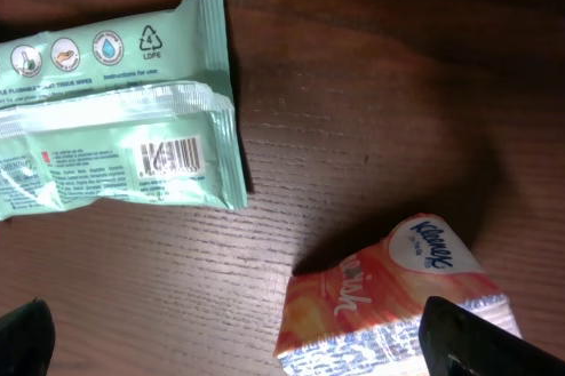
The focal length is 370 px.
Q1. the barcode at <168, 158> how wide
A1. A gripper closing on the barcode at <168, 158> needs an opening of about 15 millimeters.

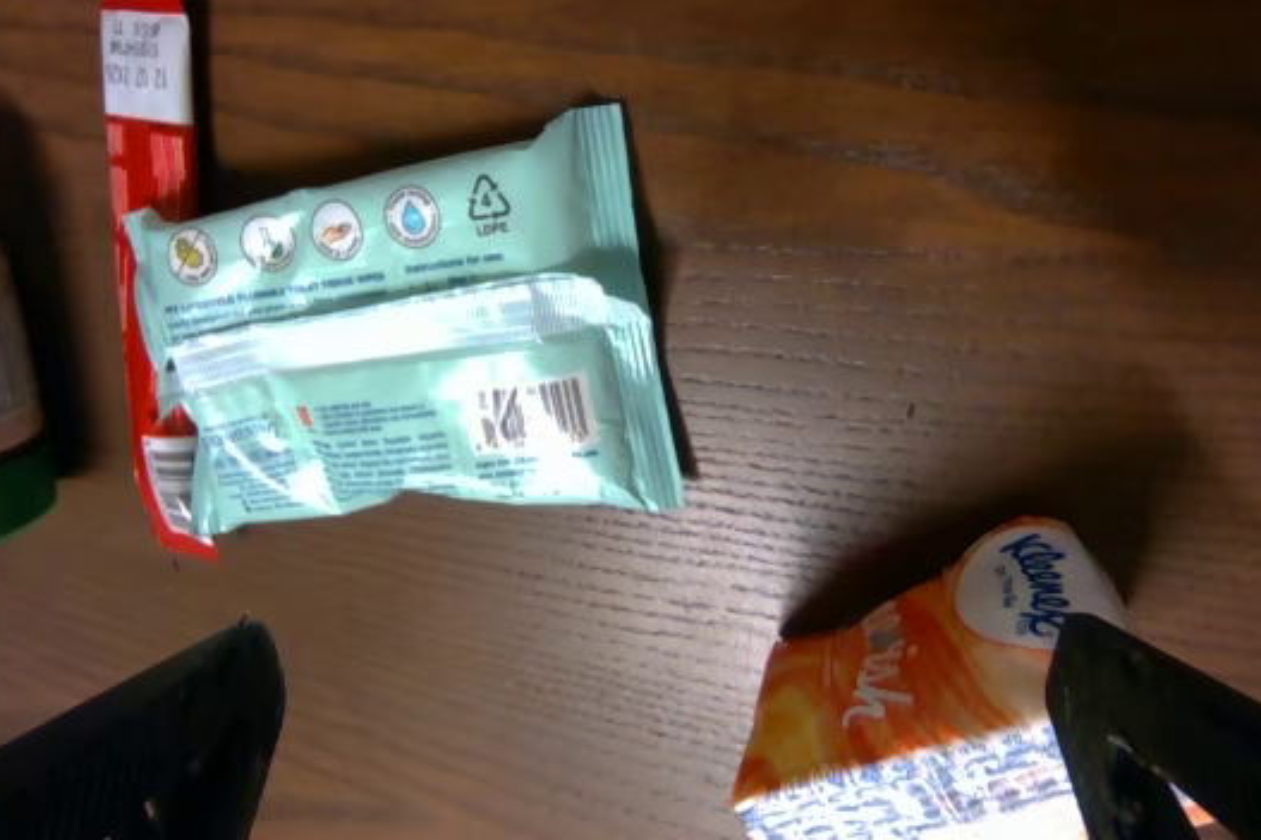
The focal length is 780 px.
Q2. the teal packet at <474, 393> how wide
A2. A gripper closing on the teal packet at <474, 393> needs an opening of about 45 millimeters.

